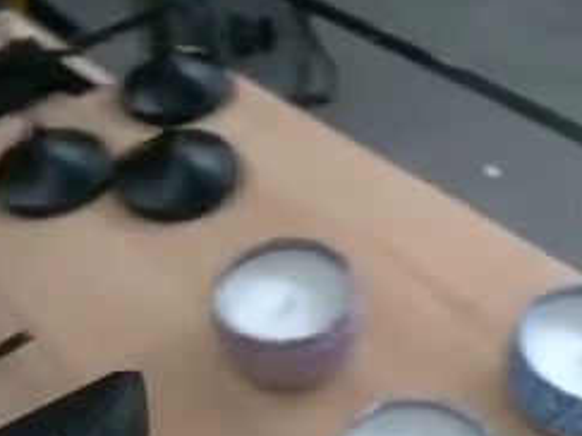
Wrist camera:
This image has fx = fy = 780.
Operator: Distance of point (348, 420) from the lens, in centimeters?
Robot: around 30.8 cm
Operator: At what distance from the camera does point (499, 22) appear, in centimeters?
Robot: around 242.0 cm
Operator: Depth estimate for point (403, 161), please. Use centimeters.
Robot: around 197.2 cm
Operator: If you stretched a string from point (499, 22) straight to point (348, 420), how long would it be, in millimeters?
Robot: around 2310 mm
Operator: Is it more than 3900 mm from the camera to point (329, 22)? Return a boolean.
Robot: false
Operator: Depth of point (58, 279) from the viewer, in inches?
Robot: around 15.0 in
